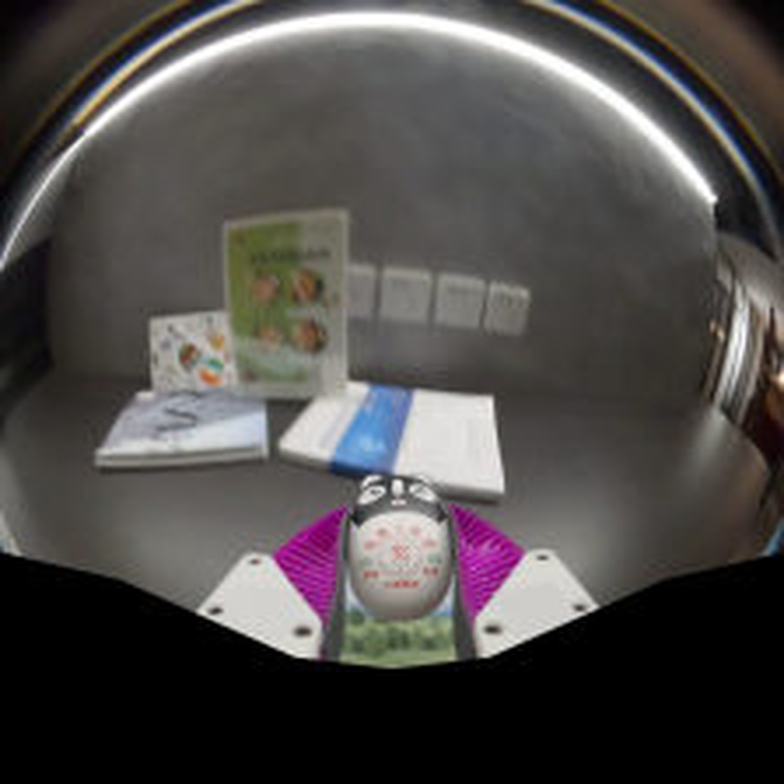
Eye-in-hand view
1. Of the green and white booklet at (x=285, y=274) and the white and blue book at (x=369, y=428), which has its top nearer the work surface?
the white and blue book
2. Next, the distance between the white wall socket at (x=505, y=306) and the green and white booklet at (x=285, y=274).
~40.6 cm
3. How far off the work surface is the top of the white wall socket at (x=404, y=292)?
~23.6 cm
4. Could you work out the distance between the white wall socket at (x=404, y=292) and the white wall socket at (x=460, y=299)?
~10.6 cm
